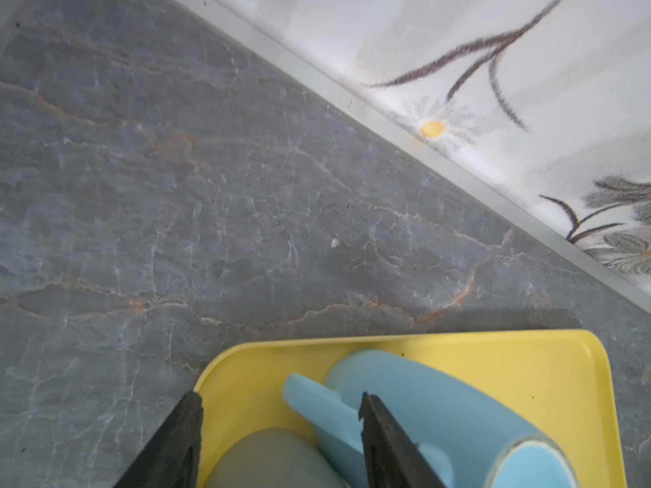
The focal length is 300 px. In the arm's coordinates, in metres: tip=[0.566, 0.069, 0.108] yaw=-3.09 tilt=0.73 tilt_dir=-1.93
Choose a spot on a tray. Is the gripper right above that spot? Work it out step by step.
Tray: at (543, 372)
Spot straight below the gripper: (230, 358)
Gap right in the picture ≈ 0.281 m
Gap up in the picture ≈ -0.030 m
Picture right, in the arm's axes = (cos(yaw), sin(yaw)) = (cos(-3.09), sin(-3.09)) = (-0.999, -0.052)
Picture up, in the arm's axes = (-sin(yaw), cos(yaw)) = (0.052, -0.999)
Move = gap right × picture right + gap up × picture up = 0.281 × (-0.999, -0.052) + (-0.030) × (0.052, -0.999) = (-0.282, 0.015) m
Target = tip + move = (0.566, 0.069) + (-0.282, 0.015) = (0.284, 0.084) m
Length of the move = √((-0.282)² + 0.015²) = 0.282 m
Lined up (within 0.02 m)? 0.282 ≥ 0.02, so no
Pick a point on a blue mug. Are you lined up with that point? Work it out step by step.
Blue mug: at (496, 460)
Spot straight below the gripper: (230, 358)
Gap right in the picture ≈ 0.076 m
Gap up in the picture ≈ -0.021 m
Picture right, in the arm's axes = (cos(yaw), sin(yaw)) = (cos(-3.09), sin(-3.09)) = (-0.999, -0.052)
Picture up, in the arm's axes = (-sin(yaw), cos(yaw)) = (0.052, -0.999)
Move = gap right × picture right + gap up × picture up = 0.076 × (-0.999, -0.052) + (-0.021) × (0.052, -0.999) = (-0.077, 0.017) m
Target = tip + move = (0.566, 0.069) + (-0.077, 0.017) = (0.489, 0.086) m
Length of the move = √((-0.077)² + 0.017²) = 0.079 m
Lined up (within 0.02 m)? 0.079 ≥ 0.02, so no
